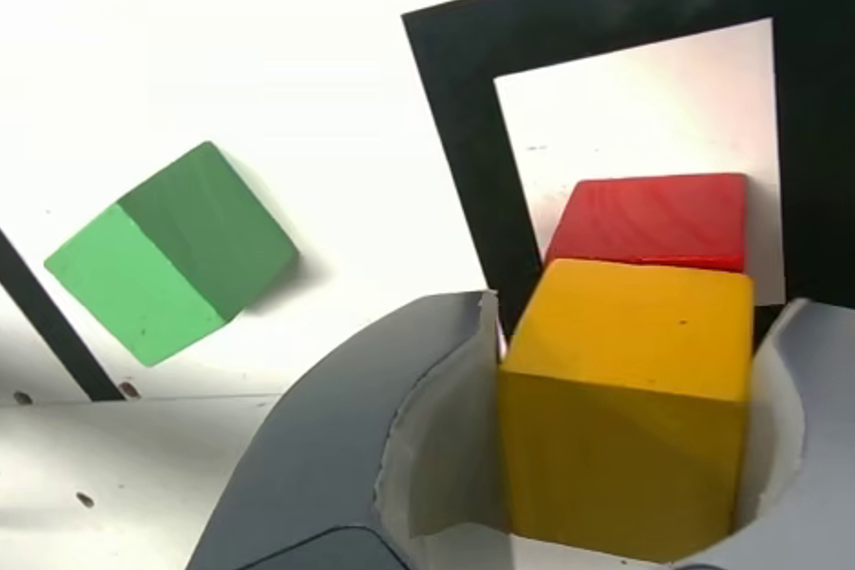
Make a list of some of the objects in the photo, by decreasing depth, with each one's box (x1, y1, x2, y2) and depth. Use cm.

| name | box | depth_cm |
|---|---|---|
| green cube | [45, 142, 297, 366] | 17.7 |
| red cube | [546, 173, 744, 273] | 15.2 |

